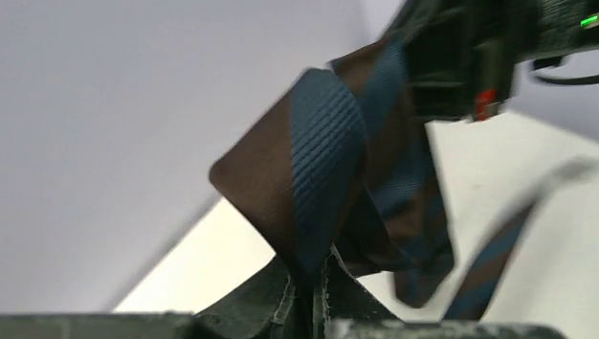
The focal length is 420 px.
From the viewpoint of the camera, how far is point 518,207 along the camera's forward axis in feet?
2.119

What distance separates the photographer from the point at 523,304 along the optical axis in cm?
56.0

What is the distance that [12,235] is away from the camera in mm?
551

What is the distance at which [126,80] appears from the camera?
1.901 feet

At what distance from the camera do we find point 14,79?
0.481 m

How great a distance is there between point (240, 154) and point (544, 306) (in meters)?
0.610

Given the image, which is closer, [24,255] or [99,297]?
[24,255]

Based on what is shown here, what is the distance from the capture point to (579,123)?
732 mm

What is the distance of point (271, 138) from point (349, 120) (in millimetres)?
20

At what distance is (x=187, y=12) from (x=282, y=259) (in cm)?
58.0

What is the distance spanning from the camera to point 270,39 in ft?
2.431

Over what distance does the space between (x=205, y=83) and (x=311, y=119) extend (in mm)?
610

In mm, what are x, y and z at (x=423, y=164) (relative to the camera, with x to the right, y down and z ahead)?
(76, -3, 250)

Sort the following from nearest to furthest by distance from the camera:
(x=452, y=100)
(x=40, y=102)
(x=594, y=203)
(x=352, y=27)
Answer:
(x=452, y=100) < (x=40, y=102) < (x=594, y=203) < (x=352, y=27)

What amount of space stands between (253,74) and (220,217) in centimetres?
26.9

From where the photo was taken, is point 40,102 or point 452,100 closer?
point 452,100

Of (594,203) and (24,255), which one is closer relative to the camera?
(24,255)

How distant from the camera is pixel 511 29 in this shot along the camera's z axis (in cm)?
20.8

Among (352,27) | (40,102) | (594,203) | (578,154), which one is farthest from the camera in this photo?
(352,27)

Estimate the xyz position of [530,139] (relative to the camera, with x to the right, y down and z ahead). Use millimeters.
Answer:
(411, -54, 712)

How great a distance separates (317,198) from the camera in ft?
0.320

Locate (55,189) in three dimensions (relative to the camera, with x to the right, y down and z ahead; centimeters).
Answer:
(-32.3, 2.7, 56.8)

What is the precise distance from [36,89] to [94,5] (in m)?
0.119
